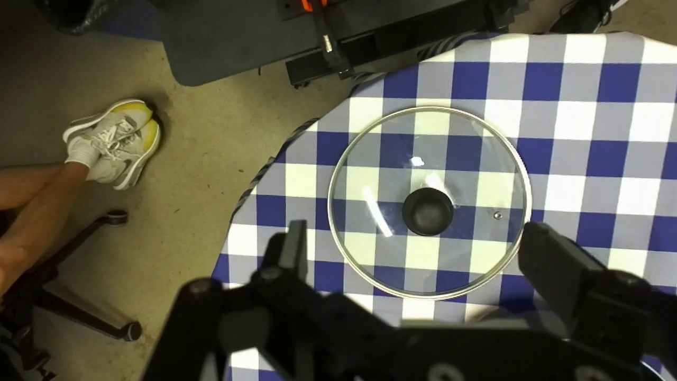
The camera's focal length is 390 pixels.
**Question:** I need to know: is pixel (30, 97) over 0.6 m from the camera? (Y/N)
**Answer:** Y.

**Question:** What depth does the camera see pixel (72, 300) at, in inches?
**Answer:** About 63.6 in.

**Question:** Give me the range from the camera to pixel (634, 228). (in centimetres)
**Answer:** Approximately 46.8 cm.

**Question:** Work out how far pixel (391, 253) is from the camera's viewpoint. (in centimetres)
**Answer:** I'd estimate 51.7 cm.

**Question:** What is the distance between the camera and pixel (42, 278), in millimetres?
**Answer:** Around 1485 mm.

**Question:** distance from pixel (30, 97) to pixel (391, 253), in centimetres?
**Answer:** Close to 162.5 cm.

